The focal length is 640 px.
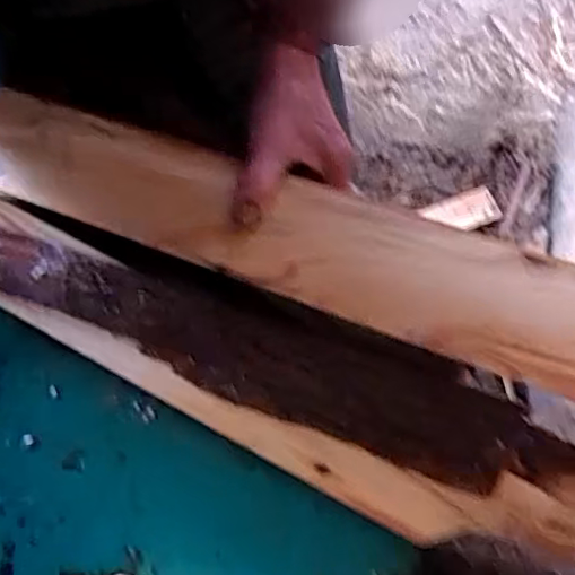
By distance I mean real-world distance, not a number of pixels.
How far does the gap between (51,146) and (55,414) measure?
190 millimetres

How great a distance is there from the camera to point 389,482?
0.423m

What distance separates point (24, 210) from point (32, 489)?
192 millimetres

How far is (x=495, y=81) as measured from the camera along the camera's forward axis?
4.547ft

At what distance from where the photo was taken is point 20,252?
463mm

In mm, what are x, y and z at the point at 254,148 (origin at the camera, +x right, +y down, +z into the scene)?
(-21, -90, 409)

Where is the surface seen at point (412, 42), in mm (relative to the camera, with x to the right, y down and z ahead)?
(297, -580, 1436)

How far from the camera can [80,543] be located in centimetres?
46.5

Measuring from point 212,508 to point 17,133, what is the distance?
0.298 m

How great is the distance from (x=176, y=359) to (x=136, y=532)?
0.398 ft

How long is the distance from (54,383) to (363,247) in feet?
0.817

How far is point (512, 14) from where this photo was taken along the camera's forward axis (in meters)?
1.427

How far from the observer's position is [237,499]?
46.3cm

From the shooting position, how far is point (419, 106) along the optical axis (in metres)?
1.400

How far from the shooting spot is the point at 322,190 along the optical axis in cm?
41.0

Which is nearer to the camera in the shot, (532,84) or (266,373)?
(266,373)

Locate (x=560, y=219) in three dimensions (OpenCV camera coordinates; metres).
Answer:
(0.496, -0.122, 1.109)

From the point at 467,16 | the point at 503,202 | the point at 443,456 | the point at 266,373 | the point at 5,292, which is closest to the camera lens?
the point at 443,456

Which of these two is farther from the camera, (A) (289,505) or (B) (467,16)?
(B) (467,16)

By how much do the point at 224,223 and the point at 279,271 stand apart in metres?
0.050

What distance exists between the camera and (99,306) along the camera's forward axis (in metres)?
0.447

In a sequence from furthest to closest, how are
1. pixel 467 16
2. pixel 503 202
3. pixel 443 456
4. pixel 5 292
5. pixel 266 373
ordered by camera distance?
pixel 467 16, pixel 503 202, pixel 5 292, pixel 266 373, pixel 443 456
